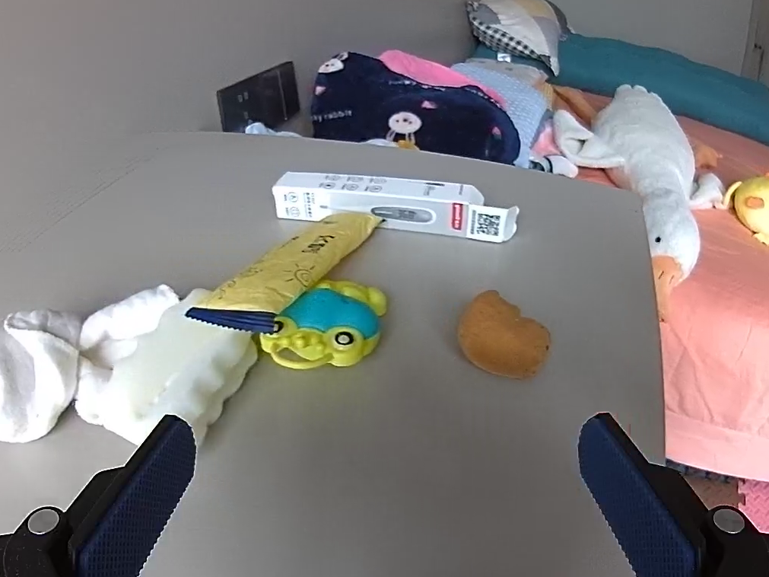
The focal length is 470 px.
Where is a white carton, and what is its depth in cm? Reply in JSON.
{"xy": [410, 205], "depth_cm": 31.0}
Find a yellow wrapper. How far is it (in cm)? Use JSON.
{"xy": [274, 280], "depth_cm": 21.6}
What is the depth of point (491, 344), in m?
0.21
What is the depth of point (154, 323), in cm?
21.3
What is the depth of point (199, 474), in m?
0.18
